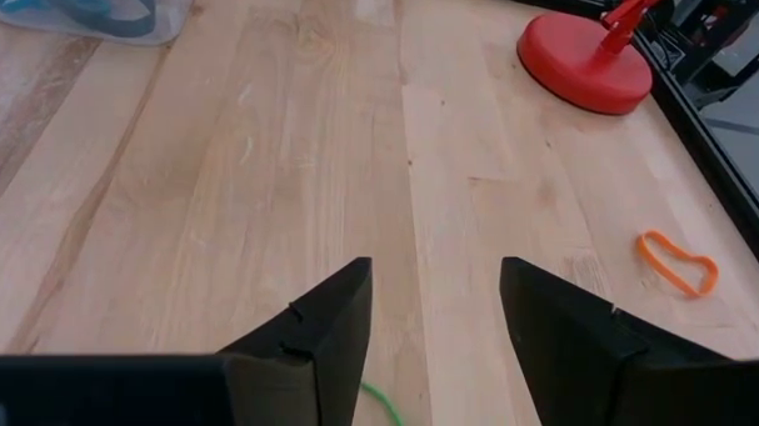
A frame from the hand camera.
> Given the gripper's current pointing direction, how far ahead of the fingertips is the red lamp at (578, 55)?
Approx. 13.6 inches
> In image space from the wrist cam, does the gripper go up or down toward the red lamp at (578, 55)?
Up
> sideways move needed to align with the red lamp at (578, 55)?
6.9 inches to the right
